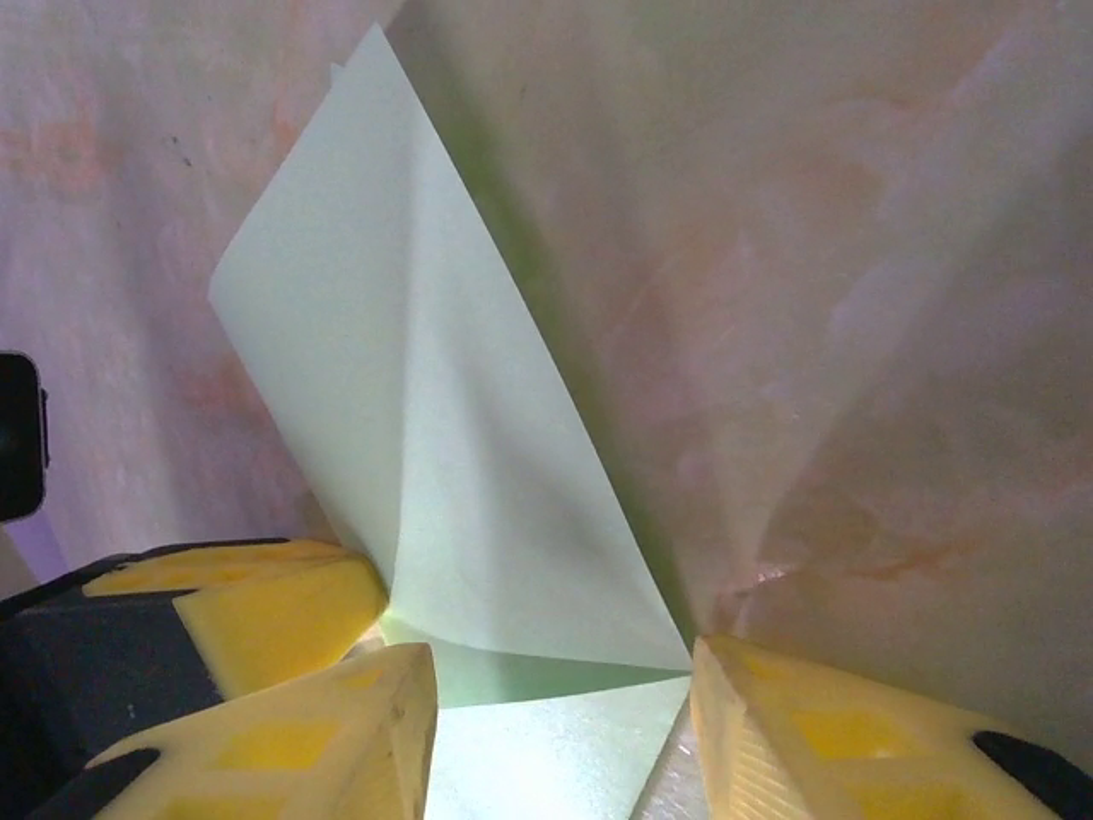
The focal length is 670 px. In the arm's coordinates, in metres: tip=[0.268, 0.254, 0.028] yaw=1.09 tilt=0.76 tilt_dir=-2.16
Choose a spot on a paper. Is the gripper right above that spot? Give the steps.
Paper: pixel (369, 306)
Going straight down, the gripper lands at: (634, 616)
Gap right in the image ≈ -0.062 m
Gap up in the image ≈ 0.042 m
Image right, in the arm's axes = (cos(yaw), sin(yaw)) = (cos(1.09), sin(1.09)) = (0.462, 0.887)
Image up, in the arm's axes = (-sin(yaw), cos(yaw)) = (-0.887, 0.462)
Move = gap right · image right + gap up · image up = -0.062 · (0.462, 0.887) + 0.042 · (-0.887, 0.462) = (-0.066, -0.036) m
New position = tip + move = (0.268, 0.254) + (-0.066, -0.036) = (0.202, 0.218) m
Length of the move = √((-0.066)² + (-0.036)²) = 0.075 m
Lined up (within 0.02 m)? 0.075 ≥ 0.02, so no
